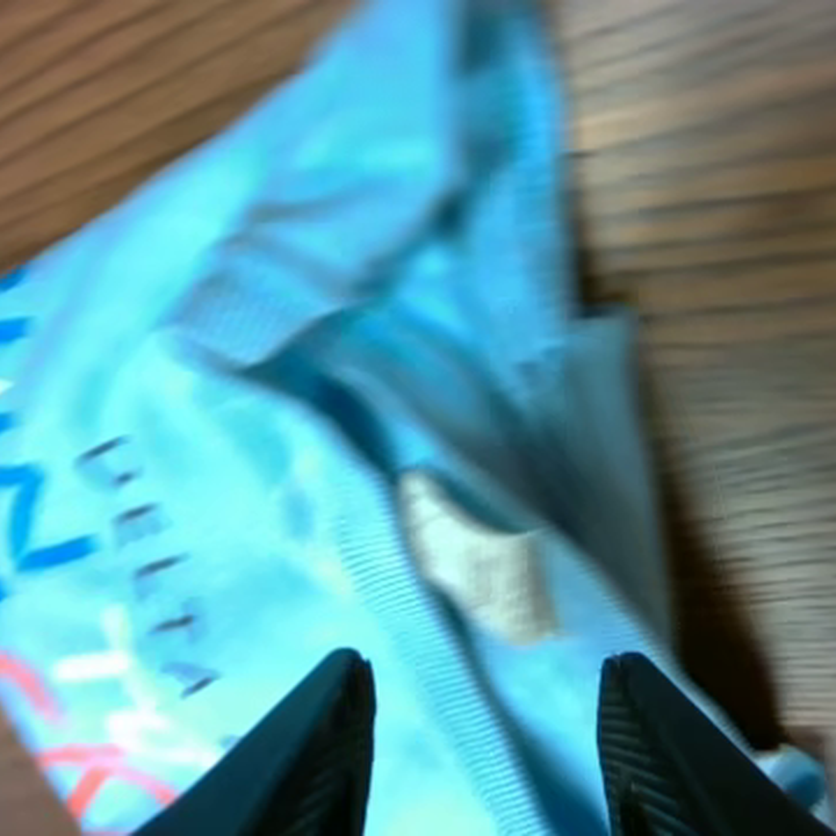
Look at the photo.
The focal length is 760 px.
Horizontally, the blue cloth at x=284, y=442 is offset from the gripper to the left.
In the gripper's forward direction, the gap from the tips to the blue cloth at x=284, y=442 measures 8.2 cm.
